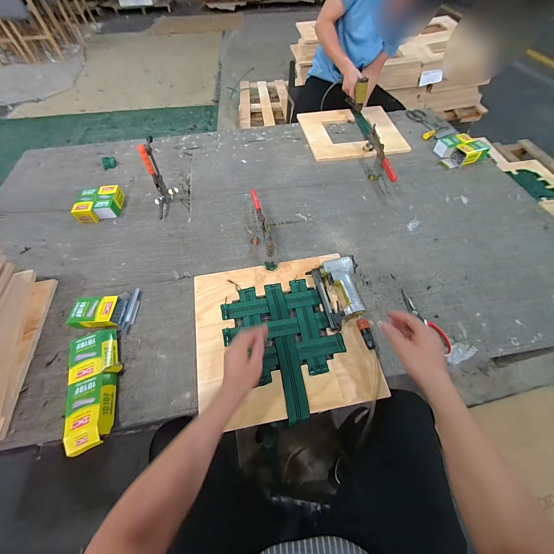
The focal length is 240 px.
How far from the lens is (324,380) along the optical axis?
0.539m

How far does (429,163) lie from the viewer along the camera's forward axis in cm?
99.8

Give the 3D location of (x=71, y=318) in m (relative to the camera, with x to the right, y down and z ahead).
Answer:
(-0.524, 0.105, 0.609)

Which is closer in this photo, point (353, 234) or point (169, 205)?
point (353, 234)

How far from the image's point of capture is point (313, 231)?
0.805 meters

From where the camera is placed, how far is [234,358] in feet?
1.543

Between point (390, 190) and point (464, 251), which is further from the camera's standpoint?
point (390, 190)

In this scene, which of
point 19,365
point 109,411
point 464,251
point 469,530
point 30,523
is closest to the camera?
point 469,530

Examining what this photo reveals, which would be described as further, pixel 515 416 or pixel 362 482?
pixel 515 416

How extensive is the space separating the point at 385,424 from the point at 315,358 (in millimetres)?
214

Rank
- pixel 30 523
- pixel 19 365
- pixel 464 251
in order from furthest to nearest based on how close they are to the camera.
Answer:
pixel 30 523 → pixel 464 251 → pixel 19 365

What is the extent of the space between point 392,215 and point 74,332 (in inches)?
40.41

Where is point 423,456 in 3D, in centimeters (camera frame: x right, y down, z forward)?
(30.2, 37.0, 49.3)

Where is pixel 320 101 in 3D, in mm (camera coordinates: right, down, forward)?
(246, -984, 1345)

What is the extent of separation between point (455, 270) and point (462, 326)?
0.181 m

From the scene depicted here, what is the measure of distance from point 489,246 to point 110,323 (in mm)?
1127

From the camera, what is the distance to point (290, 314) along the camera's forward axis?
2.081 ft

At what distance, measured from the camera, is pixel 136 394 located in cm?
55.0

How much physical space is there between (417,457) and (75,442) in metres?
0.695

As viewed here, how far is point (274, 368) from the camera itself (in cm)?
57.5

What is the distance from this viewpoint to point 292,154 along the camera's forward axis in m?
1.049

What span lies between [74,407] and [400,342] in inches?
26.74

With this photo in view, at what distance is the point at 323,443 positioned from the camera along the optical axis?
3.067 ft
